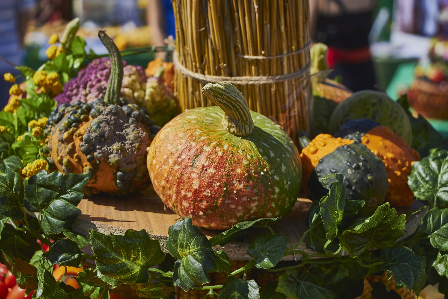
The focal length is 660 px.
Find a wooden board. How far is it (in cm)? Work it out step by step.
Location: (163, 218)
Endpoints: (79, 207), (305, 230)
Size in the image = sqrt((305 - 79)^2 + (230 - 207)^2) = 227 px
Actual size ≈ 28.2 cm
Distance from the camera = focal length * actual size / size in the image = 660 * 28.2 / 227 = 82.0 cm
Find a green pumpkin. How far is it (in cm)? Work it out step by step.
Location: (225, 163)
Endpoints: (149, 147), (300, 180)
Size in the image = sqrt((300 - 149)^2 + (180 - 147)^2) = 155 px
Actual size ≈ 18.2 cm
Distance from the camera = focal length * actual size / size in the image = 660 * 18.2 / 155 = 77.5 cm
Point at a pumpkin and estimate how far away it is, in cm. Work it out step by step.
Location: (102, 137)
Endpoints: (99, 32), (105, 192)
Size in the image = sqrt((105 - 99)^2 + (192 - 32)^2) = 160 px
Actual size ≈ 20.6 cm
Distance from the camera = focal length * actual size / size in the image = 660 * 20.6 / 160 = 85.0 cm
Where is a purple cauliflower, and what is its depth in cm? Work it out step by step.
Location: (99, 81)
Endpoints: (54, 97), (145, 77)
Size in the image = sqrt((145 - 54)^2 + (97 - 77)^2) = 93 px
Actual size ≈ 13.2 cm
Distance from the camera = focal length * actual size / size in the image = 660 * 13.2 / 93 = 93.7 cm
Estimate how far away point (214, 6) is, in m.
0.855
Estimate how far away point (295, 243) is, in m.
0.779
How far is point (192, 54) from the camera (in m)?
0.905
